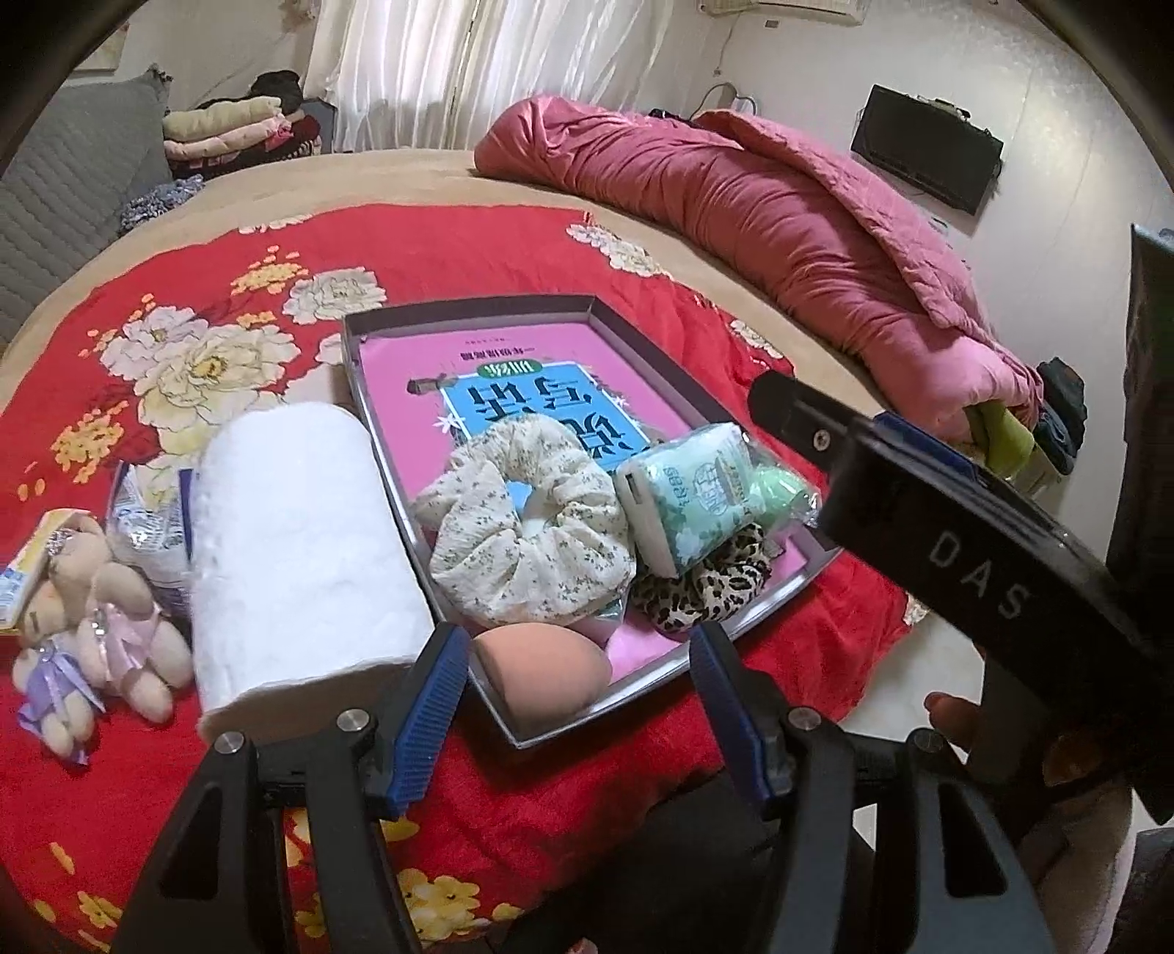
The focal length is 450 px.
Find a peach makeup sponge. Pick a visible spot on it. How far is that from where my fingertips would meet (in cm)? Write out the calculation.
Where the fingertips would meet: at (581, 630), depth: about 13.1 cm
Peach makeup sponge: at (544, 672), depth: about 14.3 cm
Ahead = object depth - fingertip depth = 14.3 - 13.1 = 1.2 cm
Right of the fingertips: about -1.3 cm
Down from the fingertips: about 1.8 cm
Distance = sqrt(ahead^2 + right^2 + down^2) = sqrt(1.2^2 + (-1.3)^2 + 1.8^2) = 2.5 cm
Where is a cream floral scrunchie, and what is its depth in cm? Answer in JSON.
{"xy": [529, 514], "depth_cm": 19.5}
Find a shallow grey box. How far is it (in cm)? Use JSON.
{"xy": [470, 312], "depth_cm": 33.1}
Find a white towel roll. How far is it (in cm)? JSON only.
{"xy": [294, 544], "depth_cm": 11.7}
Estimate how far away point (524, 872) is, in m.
0.140
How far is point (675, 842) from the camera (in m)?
0.160
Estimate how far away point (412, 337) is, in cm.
30.9
